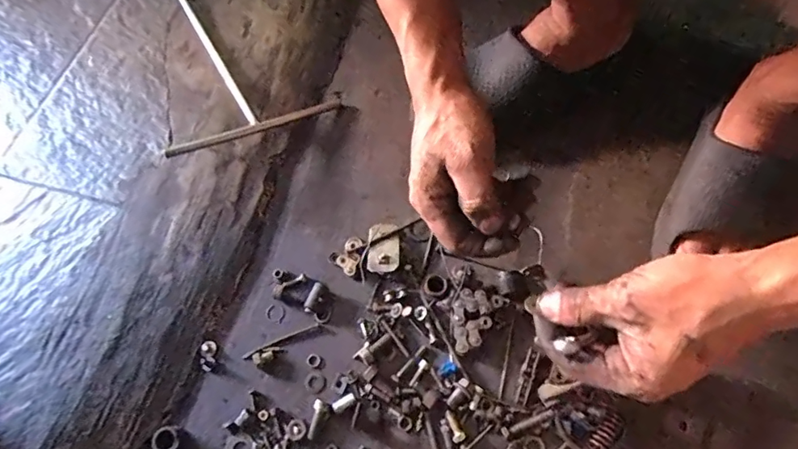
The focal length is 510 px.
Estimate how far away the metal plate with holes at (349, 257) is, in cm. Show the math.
Endpoints: (361, 239), (343, 272)
True size ≈ 3.7 cm
Size in pixels = sqrt((361 - 343)^2 + (272 - 239)^2) = 38 px
Depth = focal length * true size / size in pixels = 510 * 3.7 / 38 = 49.7 cm
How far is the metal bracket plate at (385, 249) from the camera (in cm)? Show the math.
Endpoints: (385, 223), (382, 274)
True size ≈ 5.0 cm
Size in pixels = sqrt((385 - 382)^2 + (274 - 223)^2) = 51 px
Depth = focal length * true size / size in pixels = 510 * 5.0 / 51 = 50.0 cm
